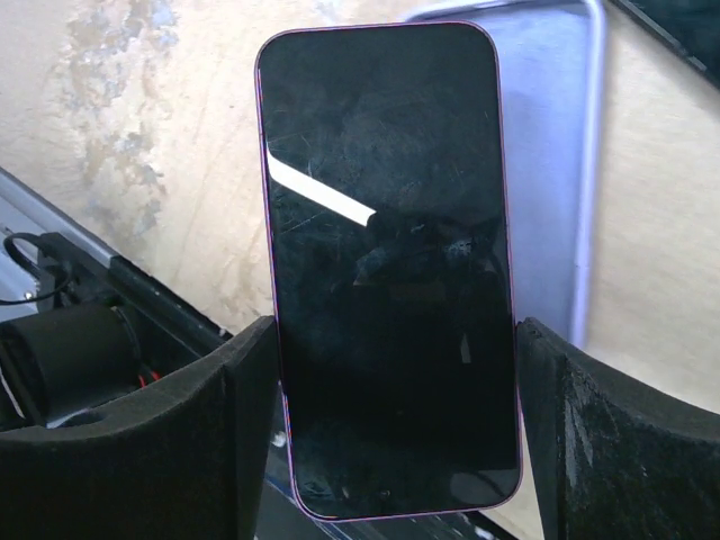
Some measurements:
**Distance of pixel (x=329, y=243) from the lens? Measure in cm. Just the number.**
14.0

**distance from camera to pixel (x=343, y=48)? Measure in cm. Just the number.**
13.7

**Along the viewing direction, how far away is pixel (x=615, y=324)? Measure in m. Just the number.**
0.166

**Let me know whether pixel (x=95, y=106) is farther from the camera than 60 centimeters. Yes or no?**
no

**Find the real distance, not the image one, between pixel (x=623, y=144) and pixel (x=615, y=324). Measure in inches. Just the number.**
2.5

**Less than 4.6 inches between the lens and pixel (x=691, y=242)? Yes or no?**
no

